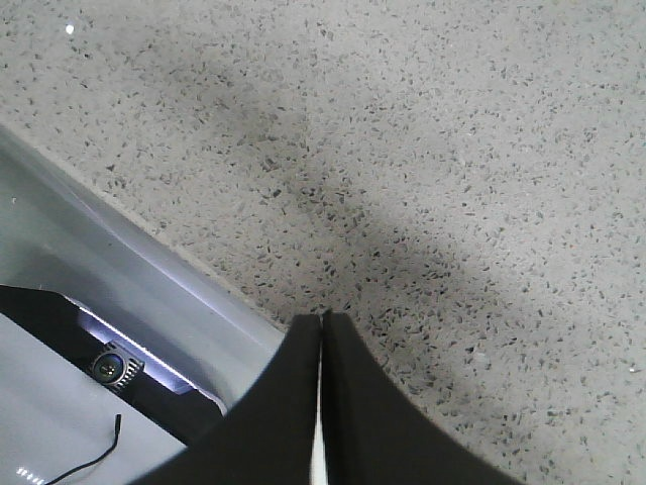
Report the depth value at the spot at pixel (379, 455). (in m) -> 0.060 metres.
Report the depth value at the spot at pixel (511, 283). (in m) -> 0.202 metres.
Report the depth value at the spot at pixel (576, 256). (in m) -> 0.209 metres.
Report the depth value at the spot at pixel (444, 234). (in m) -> 0.205 metres.
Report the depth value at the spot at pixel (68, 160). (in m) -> 0.199 metres.
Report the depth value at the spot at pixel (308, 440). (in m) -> 0.072 metres.
